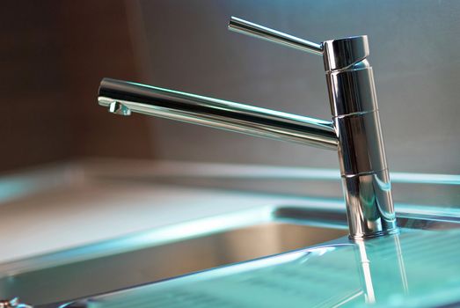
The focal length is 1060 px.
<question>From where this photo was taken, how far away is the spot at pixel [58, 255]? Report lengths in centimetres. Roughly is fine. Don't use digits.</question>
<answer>one hundred eight centimetres</answer>
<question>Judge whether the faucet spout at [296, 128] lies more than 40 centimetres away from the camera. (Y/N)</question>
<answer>Y</answer>
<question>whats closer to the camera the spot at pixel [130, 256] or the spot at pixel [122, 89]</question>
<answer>the spot at pixel [122, 89]</answer>
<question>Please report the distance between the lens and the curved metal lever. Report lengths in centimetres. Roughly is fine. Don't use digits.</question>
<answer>eighty-eight centimetres</answer>
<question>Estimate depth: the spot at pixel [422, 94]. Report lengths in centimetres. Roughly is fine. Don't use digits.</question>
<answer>ninety-six centimetres</answer>
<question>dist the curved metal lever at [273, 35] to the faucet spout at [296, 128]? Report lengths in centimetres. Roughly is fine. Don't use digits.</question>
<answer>eight centimetres</answer>
